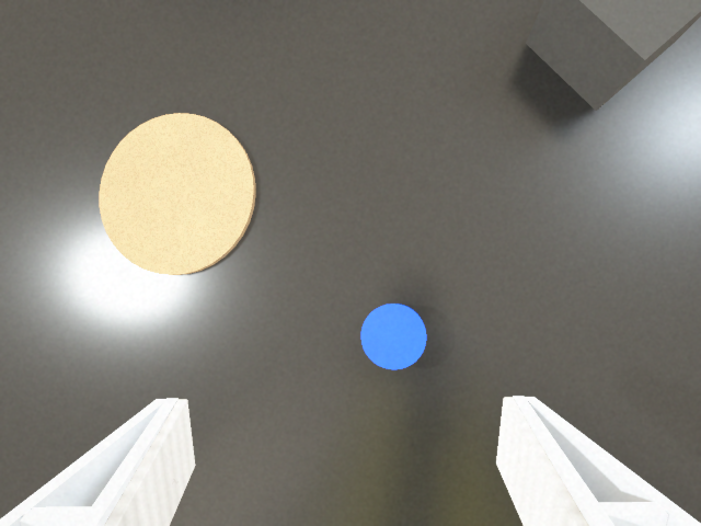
Along the camera's viewing axis, the coaster at (x=176, y=194) is 27.2 centimeters out.
The distance from the cap at (x=393, y=336) to the block at (x=607, y=39) is 16.4 centimeters.
The block at (x=607, y=39) lies at roughly 20.5 centimeters from the camera.
From the lens, the cap at (x=393, y=336) is about 23.2 centimeters away.
